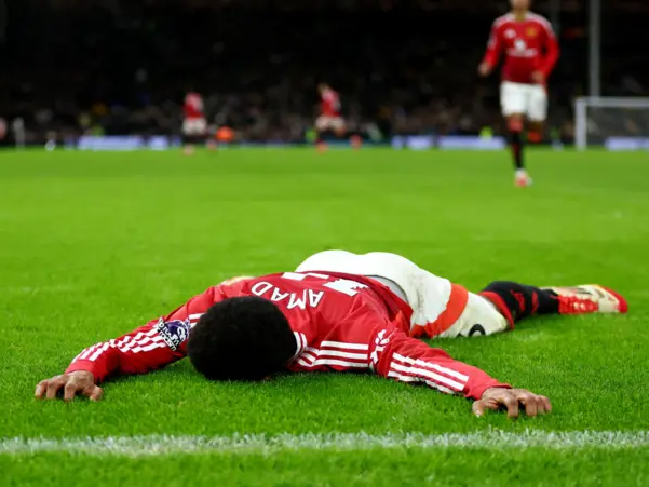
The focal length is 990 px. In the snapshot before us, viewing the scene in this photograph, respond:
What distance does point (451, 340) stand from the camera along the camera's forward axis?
4099 mm

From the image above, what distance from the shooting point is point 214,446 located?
8.46 feet

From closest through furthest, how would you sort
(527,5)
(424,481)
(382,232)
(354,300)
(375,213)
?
1. (424,481)
2. (354,300)
3. (382,232)
4. (375,213)
5. (527,5)

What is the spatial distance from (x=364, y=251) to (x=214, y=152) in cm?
2205

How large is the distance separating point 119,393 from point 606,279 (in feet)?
12.1

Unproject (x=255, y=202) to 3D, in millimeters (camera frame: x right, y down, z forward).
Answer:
(-823, -489, 11801)

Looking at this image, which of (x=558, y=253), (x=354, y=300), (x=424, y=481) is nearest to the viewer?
(x=424, y=481)

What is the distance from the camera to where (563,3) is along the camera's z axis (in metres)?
40.4

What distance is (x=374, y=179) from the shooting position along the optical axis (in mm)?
16262

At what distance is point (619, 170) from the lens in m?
18.7

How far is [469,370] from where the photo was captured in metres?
3.04

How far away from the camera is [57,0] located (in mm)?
37769

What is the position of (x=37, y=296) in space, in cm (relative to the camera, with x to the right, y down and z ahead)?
(-151, 28, 523)

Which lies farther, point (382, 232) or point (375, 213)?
point (375, 213)

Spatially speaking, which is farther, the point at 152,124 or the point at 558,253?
the point at 152,124

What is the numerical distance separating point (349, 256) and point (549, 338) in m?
0.92

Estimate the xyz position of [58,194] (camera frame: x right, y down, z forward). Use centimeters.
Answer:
(-350, -64, 1306)

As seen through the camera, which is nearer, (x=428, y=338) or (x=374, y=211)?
(x=428, y=338)

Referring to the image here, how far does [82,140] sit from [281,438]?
1361 inches

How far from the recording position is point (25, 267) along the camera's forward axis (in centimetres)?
641

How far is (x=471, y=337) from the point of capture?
164 inches

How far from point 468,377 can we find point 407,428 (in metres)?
0.34

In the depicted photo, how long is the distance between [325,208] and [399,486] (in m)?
8.59
